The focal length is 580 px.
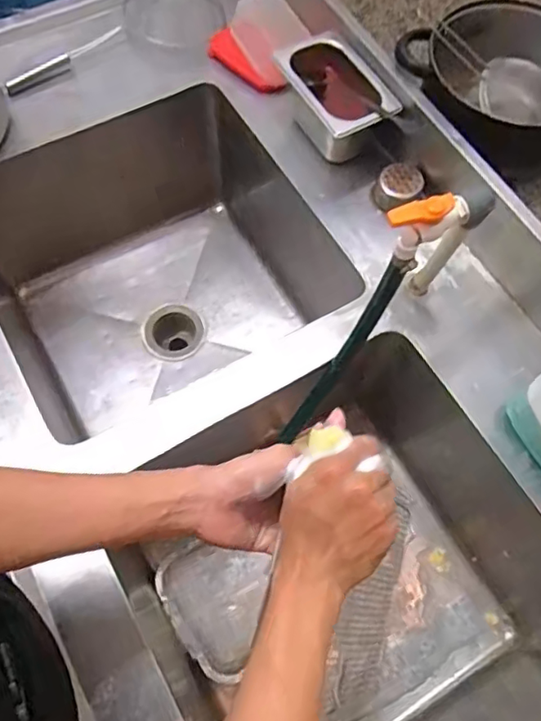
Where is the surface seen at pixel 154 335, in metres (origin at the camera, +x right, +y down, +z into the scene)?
(-0.221, -0.048, 1.100)

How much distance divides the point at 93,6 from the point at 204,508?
927mm

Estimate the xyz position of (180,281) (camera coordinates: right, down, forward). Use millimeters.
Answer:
(-179, -156, 1141)

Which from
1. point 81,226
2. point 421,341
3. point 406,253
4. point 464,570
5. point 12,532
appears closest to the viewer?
point 12,532

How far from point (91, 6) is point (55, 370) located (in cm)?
63.3

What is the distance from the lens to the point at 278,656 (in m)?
0.409

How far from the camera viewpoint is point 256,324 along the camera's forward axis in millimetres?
1104

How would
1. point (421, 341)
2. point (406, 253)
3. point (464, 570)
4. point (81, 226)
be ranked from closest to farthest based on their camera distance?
1. point (406, 253)
2. point (421, 341)
3. point (464, 570)
4. point (81, 226)

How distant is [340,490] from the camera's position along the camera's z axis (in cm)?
43.8

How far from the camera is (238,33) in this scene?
0.938 m

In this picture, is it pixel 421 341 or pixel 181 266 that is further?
pixel 181 266

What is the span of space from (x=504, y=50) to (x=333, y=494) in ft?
2.505

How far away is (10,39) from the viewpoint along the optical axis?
3.095 feet

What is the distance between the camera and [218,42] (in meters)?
0.954

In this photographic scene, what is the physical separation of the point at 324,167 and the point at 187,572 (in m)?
0.671

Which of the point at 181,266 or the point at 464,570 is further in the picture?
the point at 181,266

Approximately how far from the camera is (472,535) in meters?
1.001

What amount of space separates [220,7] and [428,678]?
1.157 m

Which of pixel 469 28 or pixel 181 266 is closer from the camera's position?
pixel 469 28

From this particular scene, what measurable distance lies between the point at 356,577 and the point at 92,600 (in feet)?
1.095

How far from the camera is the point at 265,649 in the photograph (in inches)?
16.35

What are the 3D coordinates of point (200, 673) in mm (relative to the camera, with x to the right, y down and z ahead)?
(-101, 452, 829)

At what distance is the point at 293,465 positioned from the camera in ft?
1.566
